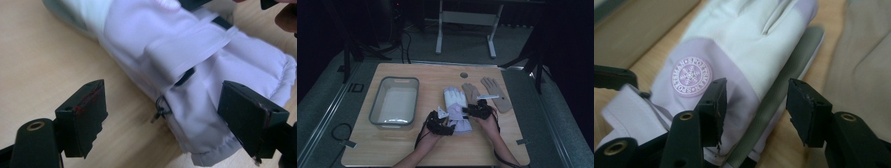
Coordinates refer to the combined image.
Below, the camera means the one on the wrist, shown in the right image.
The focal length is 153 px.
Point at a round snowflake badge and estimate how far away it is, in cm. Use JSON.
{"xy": [691, 76], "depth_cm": 10.4}
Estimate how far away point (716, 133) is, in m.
0.072
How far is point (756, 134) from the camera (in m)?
0.119
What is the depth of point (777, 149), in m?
0.128
